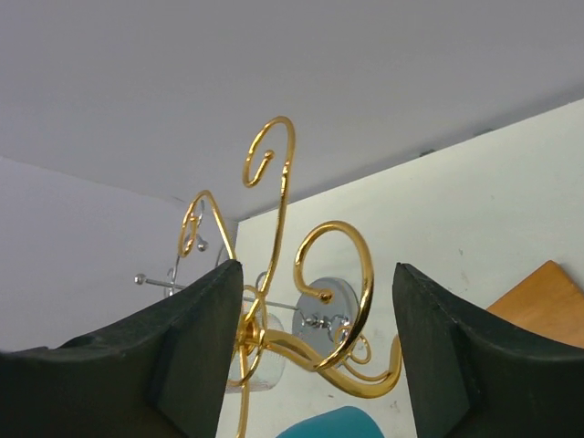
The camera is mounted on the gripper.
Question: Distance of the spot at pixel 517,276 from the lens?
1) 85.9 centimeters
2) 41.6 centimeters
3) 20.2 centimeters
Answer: 2

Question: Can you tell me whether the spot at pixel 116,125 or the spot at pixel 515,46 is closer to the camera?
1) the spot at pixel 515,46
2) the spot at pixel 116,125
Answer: 1

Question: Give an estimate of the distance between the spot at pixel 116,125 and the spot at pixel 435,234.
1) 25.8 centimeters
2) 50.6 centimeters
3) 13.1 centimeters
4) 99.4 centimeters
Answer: 2

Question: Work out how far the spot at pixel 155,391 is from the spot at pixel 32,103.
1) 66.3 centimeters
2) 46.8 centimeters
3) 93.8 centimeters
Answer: 1

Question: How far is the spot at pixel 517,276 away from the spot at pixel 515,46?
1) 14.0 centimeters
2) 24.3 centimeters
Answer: 2

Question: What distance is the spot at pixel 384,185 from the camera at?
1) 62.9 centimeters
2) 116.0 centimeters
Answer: 1

